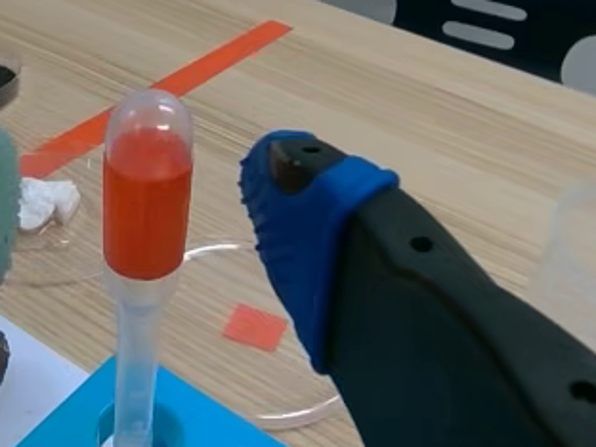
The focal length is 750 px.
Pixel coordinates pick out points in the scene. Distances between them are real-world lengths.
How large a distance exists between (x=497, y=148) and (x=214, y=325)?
0.23 meters

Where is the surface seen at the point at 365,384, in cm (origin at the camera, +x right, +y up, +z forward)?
(0.7, -1.7, 8.6)

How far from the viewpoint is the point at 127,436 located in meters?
0.15

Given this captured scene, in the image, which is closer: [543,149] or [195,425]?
[195,425]

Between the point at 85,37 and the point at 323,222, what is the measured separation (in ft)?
1.37

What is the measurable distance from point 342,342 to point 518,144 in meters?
0.39

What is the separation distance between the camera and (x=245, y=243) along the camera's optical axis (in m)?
0.33

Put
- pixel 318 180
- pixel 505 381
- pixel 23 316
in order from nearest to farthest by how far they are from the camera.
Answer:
pixel 505 381, pixel 318 180, pixel 23 316

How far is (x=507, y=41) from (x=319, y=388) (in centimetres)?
100.9

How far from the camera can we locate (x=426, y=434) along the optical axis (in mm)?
75

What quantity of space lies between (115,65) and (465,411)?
406mm

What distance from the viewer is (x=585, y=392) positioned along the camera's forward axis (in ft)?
0.20

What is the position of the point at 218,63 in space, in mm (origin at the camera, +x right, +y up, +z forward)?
(-50, 101, 465)

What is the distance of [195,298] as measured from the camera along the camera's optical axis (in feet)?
0.98

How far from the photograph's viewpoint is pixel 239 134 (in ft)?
1.32

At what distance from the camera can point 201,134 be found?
39.6 centimetres

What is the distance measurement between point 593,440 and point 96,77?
405 mm

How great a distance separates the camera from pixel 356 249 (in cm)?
8.5

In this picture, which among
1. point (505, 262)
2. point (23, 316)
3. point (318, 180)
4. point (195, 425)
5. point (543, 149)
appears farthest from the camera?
point (543, 149)

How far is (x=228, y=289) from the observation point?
0.31 meters

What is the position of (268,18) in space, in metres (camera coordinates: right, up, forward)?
(-0.022, 0.150, 0.535)

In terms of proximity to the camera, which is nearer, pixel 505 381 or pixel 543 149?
pixel 505 381

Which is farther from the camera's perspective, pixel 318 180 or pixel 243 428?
pixel 243 428
